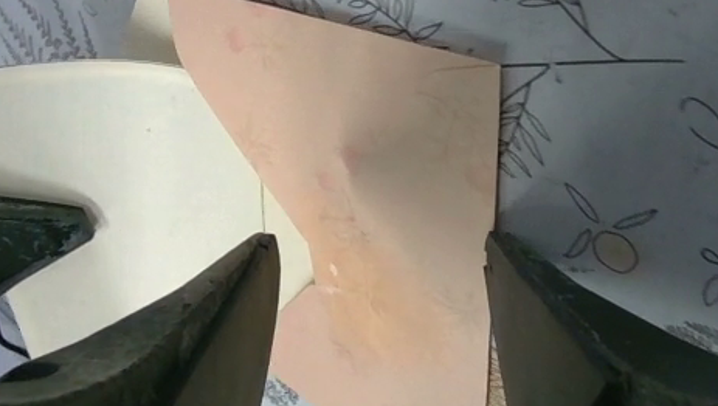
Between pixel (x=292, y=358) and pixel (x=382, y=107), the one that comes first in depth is pixel (x=382, y=107).
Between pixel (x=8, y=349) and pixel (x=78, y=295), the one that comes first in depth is pixel (x=78, y=295).
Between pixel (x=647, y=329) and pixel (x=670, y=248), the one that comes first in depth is pixel (x=647, y=329).
